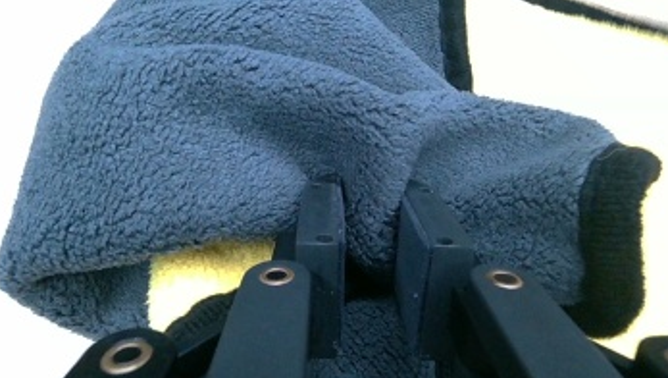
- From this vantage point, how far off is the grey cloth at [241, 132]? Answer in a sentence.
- The range from the camera to the grey cloth at [241, 132] is 10.1 cm.
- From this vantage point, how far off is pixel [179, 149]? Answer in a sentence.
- The range from the camera to pixel [179, 149] is 9.6 cm.
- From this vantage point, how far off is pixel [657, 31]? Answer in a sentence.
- The range from the camera to pixel [657, 31] is 20.2 cm.
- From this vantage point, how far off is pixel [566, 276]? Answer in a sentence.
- The range from the camera to pixel [566, 276] is 10.4 cm.
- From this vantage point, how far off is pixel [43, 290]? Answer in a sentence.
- The range from the camera to pixel [43, 290] is 9.6 cm.
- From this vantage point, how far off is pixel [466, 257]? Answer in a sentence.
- The range from the camera to pixel [466, 257] is 7.5 cm.
